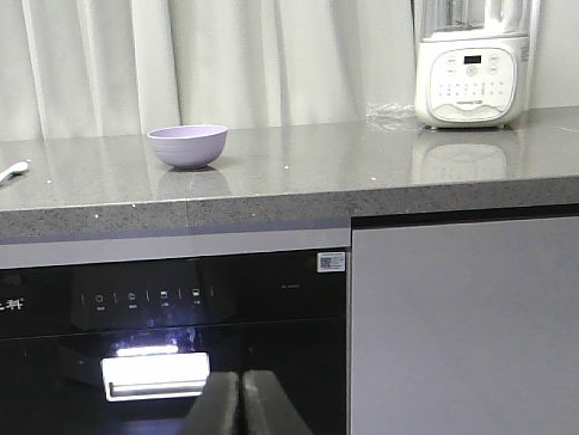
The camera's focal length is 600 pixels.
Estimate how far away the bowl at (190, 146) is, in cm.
96.0
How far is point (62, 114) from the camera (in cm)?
139.4
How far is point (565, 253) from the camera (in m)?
0.848
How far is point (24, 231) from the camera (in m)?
0.816
